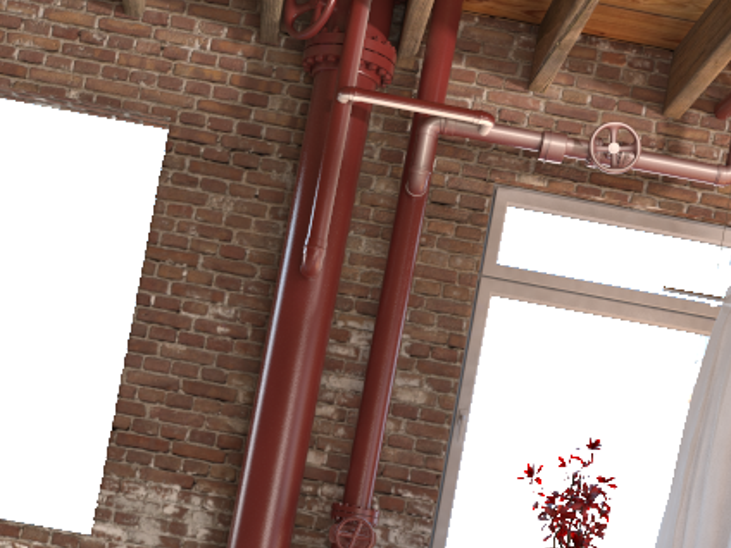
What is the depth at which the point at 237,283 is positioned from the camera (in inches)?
255

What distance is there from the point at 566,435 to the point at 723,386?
5.79ft

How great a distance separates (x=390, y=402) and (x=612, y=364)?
990mm

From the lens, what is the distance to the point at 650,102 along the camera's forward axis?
675 centimetres

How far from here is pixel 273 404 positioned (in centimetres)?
611

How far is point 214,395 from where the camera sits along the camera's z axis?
6.40 metres

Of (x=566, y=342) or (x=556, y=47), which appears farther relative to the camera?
(x=566, y=342)

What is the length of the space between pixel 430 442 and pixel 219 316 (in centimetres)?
104

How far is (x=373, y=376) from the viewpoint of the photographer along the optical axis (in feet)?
20.4

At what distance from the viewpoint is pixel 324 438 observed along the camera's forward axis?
6.40 meters

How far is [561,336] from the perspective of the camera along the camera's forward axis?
664cm

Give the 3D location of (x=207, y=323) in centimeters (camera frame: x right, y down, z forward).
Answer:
(-67, 21, 645)

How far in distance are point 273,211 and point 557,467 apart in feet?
5.40

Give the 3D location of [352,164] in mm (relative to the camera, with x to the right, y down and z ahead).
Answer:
(-59, -439, 6328)

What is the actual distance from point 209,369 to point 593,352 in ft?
5.46

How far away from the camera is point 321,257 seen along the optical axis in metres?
6.07

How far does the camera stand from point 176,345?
21.1 feet

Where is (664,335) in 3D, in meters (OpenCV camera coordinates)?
(1.29, 0.27, 6.68)

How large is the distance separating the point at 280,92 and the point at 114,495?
186 cm
